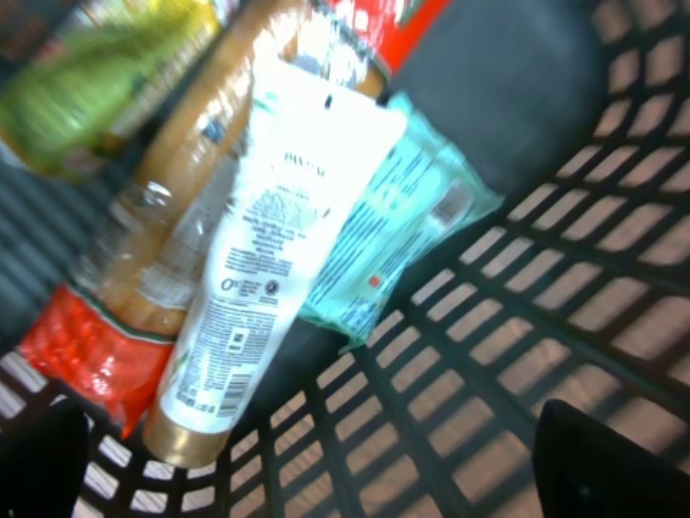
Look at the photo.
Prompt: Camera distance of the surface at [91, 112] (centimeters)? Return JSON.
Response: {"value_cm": 19.9}

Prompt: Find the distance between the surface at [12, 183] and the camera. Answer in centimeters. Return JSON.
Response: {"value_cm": 24.1}

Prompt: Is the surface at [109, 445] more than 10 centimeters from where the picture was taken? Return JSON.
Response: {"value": true}

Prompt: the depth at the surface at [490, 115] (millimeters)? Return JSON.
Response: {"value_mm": 282}

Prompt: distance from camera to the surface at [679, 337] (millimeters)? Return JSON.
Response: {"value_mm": 159}

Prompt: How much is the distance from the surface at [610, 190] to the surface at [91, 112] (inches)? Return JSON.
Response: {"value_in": 9.7}

